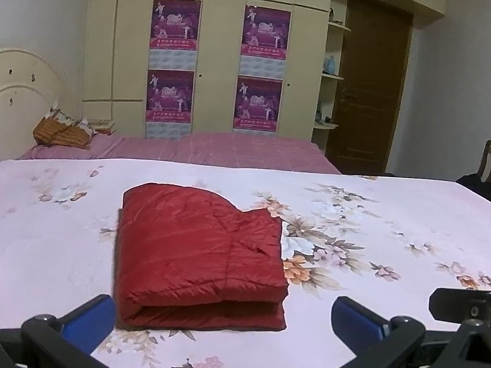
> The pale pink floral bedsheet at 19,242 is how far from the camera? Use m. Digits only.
0.513
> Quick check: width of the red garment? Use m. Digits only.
0.234
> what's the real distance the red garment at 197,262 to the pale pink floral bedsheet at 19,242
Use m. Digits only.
0.350
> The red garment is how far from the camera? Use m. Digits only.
0.412
